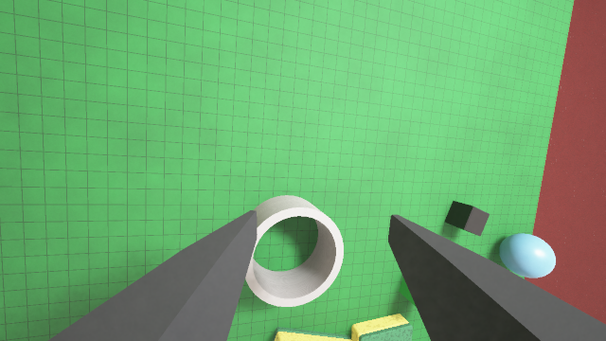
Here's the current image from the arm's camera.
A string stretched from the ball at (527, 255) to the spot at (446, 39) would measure 28.6 cm.
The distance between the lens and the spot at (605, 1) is 167.4 cm.
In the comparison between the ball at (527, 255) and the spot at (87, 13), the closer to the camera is the spot at (87, 13).
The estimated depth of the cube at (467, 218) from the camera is 30.0 cm.
